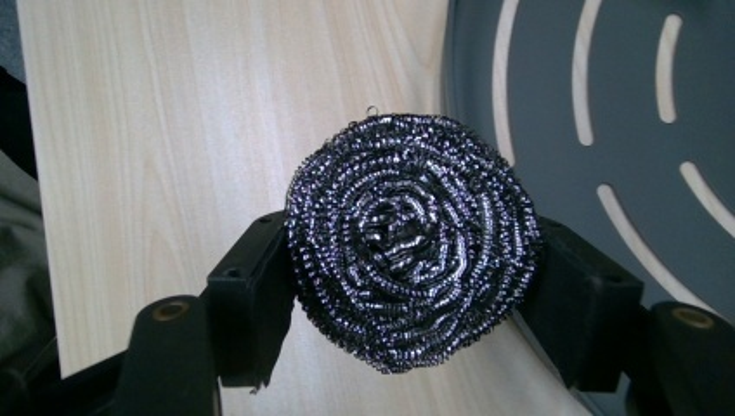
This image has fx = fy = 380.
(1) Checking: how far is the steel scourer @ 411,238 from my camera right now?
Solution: around 6.5 centimetres
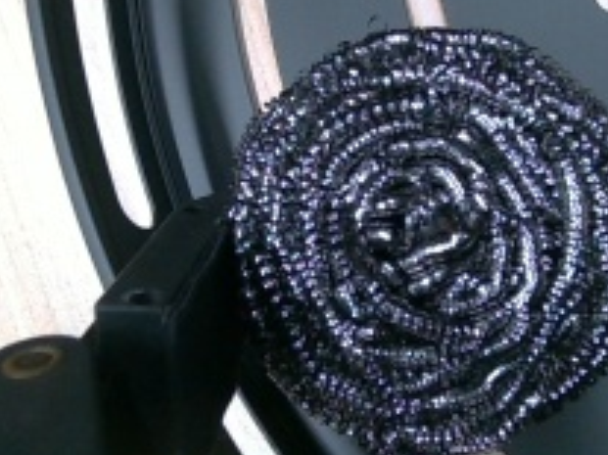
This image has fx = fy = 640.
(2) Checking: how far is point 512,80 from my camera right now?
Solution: around 6.7 centimetres
